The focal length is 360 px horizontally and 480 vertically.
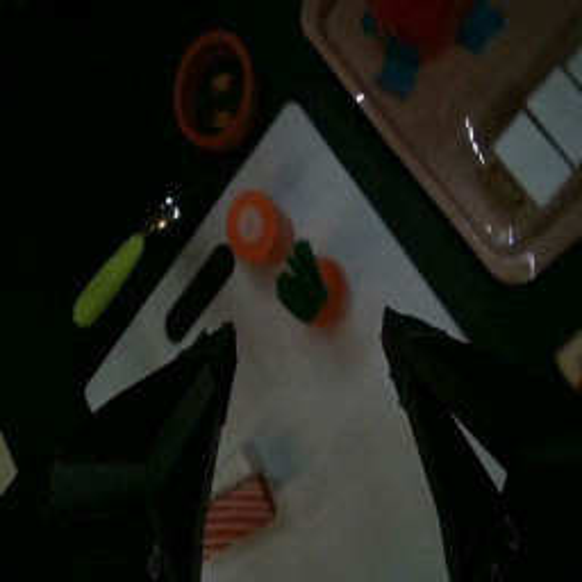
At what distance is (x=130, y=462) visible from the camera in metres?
0.07

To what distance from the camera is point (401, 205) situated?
0.25 m

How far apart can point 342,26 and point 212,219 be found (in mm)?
150

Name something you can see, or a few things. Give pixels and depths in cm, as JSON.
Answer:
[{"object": "stubby carrot chunk", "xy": [260, 221], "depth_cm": 23.7}]

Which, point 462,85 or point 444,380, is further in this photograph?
point 462,85

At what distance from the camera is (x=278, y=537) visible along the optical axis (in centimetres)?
26.9

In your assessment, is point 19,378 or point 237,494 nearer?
point 237,494

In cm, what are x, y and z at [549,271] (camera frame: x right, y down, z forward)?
(16.2, -0.8, 22.3)

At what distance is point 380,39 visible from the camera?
0.26 metres

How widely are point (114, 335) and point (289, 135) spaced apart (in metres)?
0.21

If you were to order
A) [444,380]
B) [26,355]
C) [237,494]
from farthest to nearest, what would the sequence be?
[26,355]
[237,494]
[444,380]

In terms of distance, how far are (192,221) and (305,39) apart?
0.468 ft

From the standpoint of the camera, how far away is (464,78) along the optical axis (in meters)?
0.24

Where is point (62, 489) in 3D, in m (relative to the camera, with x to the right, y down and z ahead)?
(-0.045, 0.030, 0.070)

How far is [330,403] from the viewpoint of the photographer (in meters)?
0.26

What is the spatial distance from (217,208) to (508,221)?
21.3 cm

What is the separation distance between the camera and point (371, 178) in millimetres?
259

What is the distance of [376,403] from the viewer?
0.25 metres
